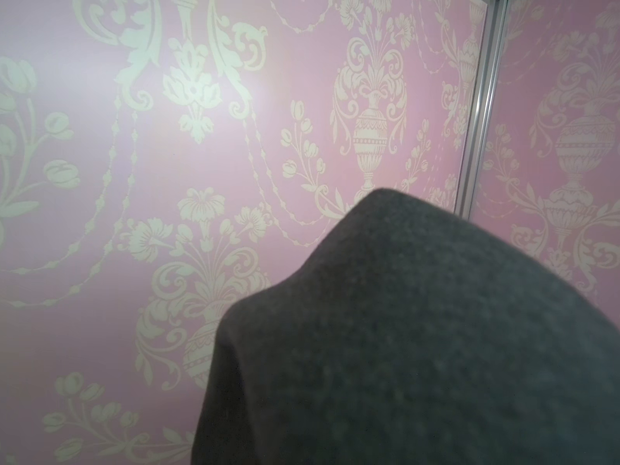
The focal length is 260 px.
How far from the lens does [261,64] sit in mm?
321

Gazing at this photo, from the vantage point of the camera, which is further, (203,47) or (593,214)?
(593,214)

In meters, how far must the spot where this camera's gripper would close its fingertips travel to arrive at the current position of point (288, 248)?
0.310

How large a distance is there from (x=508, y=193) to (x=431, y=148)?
0.702 feet

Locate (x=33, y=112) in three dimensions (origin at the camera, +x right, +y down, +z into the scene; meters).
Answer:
(-0.234, -0.095, 0.235)

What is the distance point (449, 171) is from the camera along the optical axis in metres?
0.592

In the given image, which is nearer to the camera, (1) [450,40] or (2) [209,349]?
(2) [209,349]

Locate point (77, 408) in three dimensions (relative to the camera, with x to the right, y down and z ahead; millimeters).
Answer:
(-251, 178, 303)

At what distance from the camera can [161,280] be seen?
318mm

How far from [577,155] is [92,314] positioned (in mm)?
790

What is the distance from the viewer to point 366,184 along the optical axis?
1.509ft

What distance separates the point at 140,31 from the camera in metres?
0.257

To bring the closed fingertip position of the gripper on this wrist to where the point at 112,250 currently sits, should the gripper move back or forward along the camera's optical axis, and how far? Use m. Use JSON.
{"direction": "forward", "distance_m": 0.192}

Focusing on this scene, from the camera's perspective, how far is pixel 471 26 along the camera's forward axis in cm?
51.6

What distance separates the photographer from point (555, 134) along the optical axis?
1.590ft

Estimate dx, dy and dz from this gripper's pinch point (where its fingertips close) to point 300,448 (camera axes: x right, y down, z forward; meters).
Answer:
(-0.007, -0.017, -0.052)

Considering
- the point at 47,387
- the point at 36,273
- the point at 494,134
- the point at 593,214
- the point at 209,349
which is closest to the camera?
the point at 36,273

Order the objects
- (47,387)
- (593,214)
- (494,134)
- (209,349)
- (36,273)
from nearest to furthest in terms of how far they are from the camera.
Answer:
(36,273) < (47,387) < (209,349) < (593,214) < (494,134)

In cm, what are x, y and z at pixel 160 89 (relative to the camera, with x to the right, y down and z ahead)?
(-15.2, -13.7, 27.6)

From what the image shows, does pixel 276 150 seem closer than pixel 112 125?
No

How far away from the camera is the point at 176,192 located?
306 millimetres

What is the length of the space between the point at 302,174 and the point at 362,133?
13.2 cm

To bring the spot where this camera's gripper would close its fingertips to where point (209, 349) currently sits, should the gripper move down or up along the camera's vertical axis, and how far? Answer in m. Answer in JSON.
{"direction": "down", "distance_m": 0.100}

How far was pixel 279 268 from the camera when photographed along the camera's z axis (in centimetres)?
40.1

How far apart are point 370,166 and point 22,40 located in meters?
0.411

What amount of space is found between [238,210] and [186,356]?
191 mm

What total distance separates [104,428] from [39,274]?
187 millimetres
